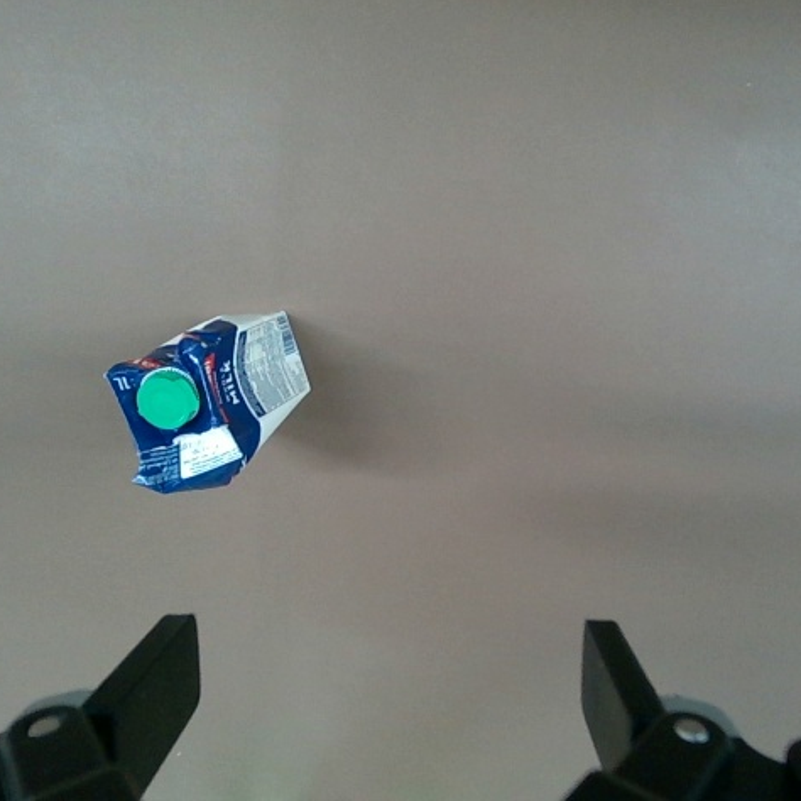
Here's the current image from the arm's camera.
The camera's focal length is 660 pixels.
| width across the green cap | 0.03 metres. |
